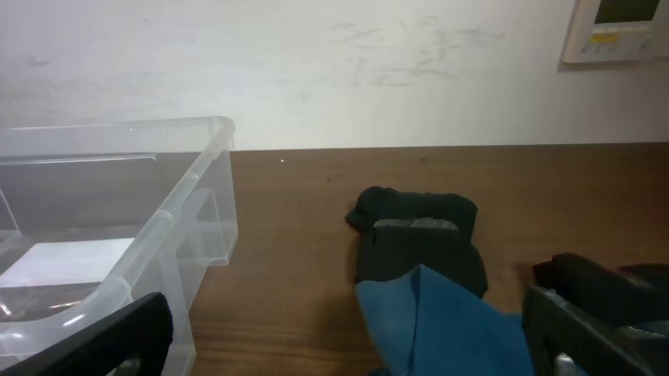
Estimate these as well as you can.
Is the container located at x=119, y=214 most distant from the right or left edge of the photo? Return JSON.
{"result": "right"}
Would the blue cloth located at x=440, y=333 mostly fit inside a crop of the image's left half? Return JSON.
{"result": "no"}
